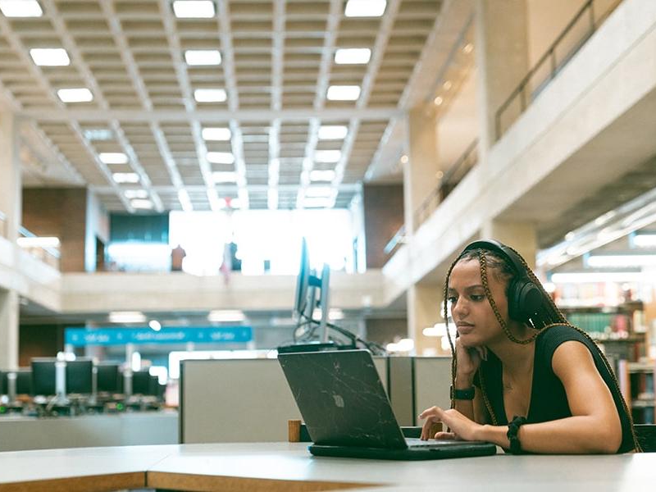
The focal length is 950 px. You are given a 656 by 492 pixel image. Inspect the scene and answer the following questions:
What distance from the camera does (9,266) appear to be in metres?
18.9

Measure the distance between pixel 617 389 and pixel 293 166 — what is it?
849 inches

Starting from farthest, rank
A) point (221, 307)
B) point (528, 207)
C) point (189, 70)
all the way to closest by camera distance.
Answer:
point (221, 307) → point (189, 70) → point (528, 207)

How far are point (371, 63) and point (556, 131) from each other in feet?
23.4

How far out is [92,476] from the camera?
170 centimetres

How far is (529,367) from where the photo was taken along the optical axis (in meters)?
2.24

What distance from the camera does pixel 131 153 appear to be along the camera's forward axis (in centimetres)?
2196

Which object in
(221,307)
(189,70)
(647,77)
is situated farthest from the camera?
(221,307)

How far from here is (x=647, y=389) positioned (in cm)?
1203

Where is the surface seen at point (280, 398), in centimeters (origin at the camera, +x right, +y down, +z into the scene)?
(-27, 86, 534)

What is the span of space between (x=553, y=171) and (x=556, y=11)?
482 cm

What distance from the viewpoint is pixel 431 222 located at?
1727 cm

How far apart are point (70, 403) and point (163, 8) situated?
230 inches

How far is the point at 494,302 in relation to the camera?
219cm

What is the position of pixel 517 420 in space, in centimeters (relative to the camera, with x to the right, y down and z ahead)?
(40, 37, 201)

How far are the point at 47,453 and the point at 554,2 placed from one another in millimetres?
12868

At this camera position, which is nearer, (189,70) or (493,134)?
(493,134)

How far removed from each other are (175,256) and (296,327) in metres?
18.7

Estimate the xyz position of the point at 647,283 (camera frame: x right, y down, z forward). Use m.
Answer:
(4.31, 0.50, 12.90)

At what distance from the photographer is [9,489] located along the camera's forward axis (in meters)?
1.65

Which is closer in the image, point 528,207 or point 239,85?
point 528,207

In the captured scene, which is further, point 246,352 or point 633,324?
point 246,352

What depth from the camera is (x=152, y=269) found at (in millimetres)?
25488
